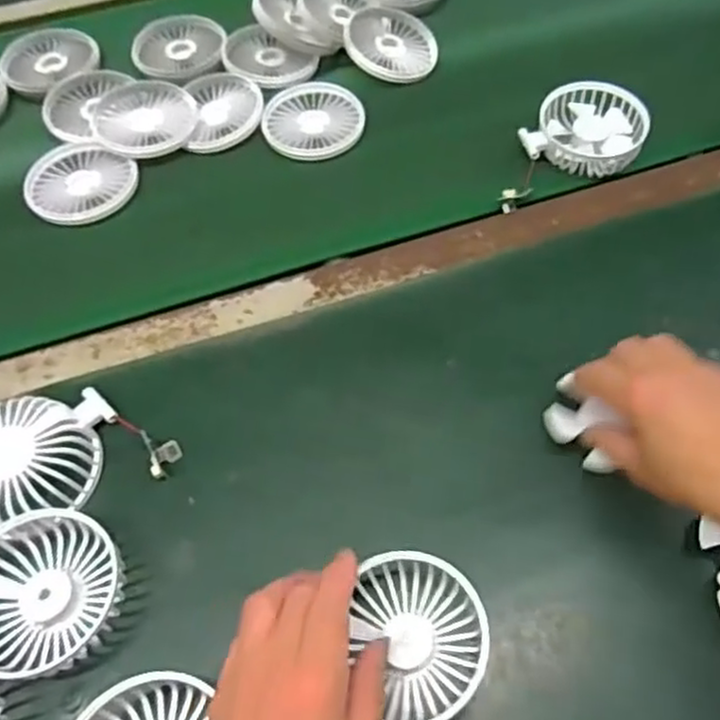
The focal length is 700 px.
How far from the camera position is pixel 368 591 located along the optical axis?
417mm

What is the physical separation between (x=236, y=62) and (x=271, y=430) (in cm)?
39.1

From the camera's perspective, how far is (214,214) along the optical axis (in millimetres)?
621

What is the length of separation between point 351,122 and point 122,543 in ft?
1.296

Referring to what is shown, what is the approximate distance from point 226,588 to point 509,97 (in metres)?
0.476

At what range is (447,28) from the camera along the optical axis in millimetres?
696

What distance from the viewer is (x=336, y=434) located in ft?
1.567

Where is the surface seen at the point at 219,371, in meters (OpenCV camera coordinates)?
(-0.095, 0.008, 0.495)

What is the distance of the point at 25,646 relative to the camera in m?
0.419

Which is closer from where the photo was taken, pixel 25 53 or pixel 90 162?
pixel 90 162

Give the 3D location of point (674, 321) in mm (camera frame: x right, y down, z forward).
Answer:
(238, -29, 514)

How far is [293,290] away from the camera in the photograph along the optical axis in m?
0.543

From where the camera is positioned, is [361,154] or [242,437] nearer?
[242,437]

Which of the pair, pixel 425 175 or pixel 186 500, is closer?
pixel 186 500

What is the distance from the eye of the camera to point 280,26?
2.206 feet

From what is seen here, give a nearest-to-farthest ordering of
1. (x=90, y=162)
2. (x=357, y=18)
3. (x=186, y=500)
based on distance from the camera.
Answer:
(x=186, y=500)
(x=90, y=162)
(x=357, y=18)

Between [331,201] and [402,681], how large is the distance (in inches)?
15.11

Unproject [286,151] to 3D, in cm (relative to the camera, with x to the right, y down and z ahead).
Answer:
(-6.2, -18.2, 62.1)

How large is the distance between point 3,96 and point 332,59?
0.997 feet

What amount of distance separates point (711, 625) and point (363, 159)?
445 mm

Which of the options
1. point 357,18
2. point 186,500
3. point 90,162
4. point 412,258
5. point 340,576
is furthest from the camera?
point 357,18

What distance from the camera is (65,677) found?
0.417 meters

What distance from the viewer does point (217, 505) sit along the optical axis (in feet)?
1.517
